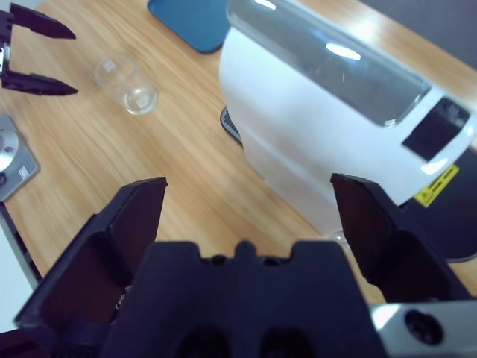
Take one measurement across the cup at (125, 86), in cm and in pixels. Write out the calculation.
Physical size: about 8.9 cm
Opposite edges: (112, 99), (144, 69)
Apparent size = sqrt((144 - 112)^2 + (99 - 69)^2) = 44 px
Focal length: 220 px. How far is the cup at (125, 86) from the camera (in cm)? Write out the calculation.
Distance = focal length * physical size / apparent size = 220 * 8.9 / 44 = 44.5 cm
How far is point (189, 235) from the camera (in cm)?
35.8
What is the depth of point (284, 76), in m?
0.17
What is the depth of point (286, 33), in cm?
16.6
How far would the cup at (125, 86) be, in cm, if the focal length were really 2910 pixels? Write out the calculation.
Distance = focal length * physical size / apparent size = 2910 * 8.9 / 44 = 588.6 cm
